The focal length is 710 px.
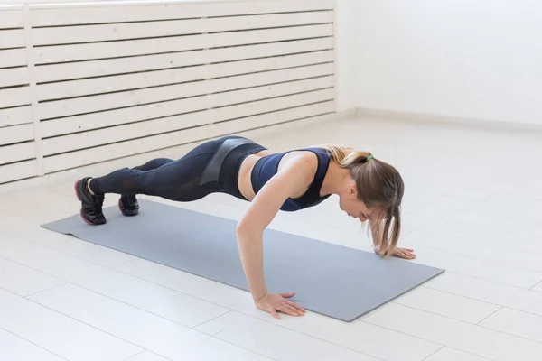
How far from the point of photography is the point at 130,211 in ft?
11.8

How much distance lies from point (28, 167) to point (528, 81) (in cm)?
375

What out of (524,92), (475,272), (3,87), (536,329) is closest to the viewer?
(536,329)

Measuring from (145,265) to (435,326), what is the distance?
49.0 inches

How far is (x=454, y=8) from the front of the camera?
19.1ft

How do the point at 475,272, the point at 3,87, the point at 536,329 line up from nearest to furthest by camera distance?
the point at 536,329, the point at 475,272, the point at 3,87

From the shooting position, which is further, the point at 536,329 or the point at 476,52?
the point at 476,52

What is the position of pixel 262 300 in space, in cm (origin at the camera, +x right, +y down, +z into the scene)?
(-3, 42, 247)

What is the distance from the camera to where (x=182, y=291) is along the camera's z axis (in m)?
2.70

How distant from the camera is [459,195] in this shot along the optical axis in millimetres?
3877

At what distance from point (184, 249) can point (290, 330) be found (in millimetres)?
921

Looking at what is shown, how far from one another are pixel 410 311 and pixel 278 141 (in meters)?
3.12

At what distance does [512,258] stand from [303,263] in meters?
0.86

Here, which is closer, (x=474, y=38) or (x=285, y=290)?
(x=285, y=290)

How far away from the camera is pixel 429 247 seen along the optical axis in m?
3.10

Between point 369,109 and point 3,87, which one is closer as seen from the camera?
point 3,87

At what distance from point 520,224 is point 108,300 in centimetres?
194

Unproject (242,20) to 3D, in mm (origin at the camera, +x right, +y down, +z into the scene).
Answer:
(-215, -1209, 5367)

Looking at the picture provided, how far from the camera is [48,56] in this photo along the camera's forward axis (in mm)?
4219

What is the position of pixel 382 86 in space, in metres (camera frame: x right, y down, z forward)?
(1.00, -0.85, 6.41)

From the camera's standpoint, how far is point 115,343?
2.28 metres

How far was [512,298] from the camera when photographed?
2.55m

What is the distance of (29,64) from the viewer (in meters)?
4.14
